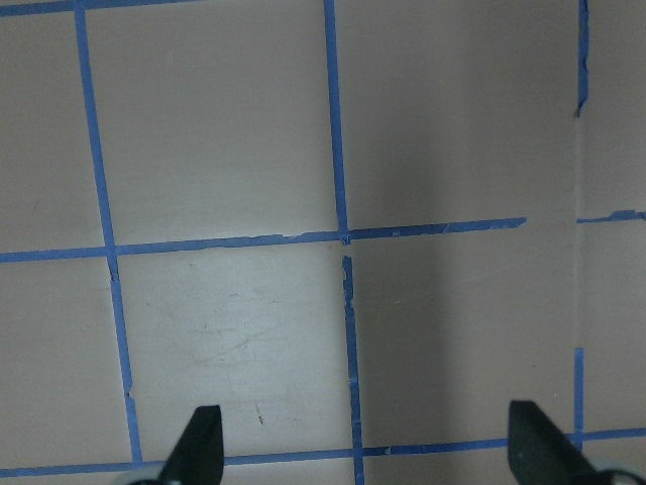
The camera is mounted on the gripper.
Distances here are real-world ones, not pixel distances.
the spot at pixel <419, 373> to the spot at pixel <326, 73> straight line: 322 mm.
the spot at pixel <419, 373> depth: 499 mm.
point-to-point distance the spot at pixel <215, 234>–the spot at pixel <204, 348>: 121 mm.
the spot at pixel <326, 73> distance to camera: 456 mm.
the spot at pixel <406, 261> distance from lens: 482 mm.
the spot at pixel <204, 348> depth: 494 mm.
